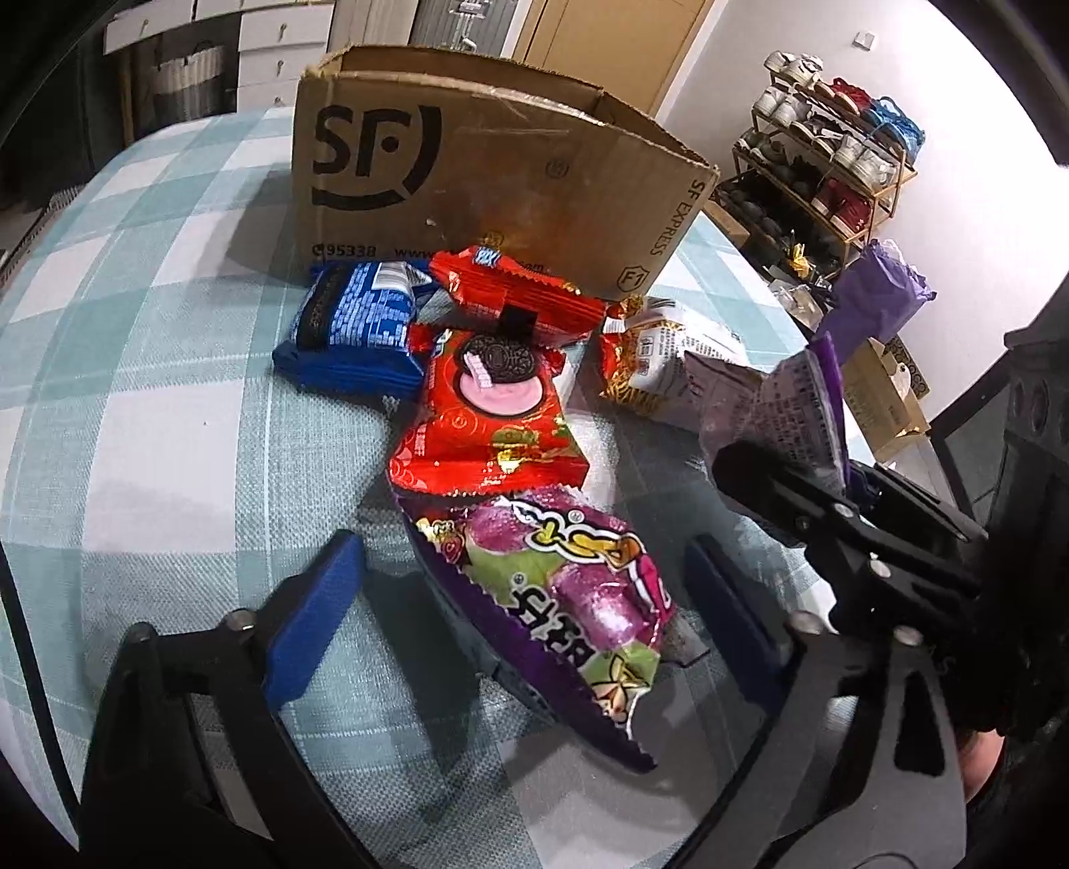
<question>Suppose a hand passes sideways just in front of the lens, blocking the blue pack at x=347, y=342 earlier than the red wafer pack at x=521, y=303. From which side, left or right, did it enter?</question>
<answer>Left</answer>
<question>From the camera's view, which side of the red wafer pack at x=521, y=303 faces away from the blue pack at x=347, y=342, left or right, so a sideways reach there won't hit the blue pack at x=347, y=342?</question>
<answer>Right</answer>
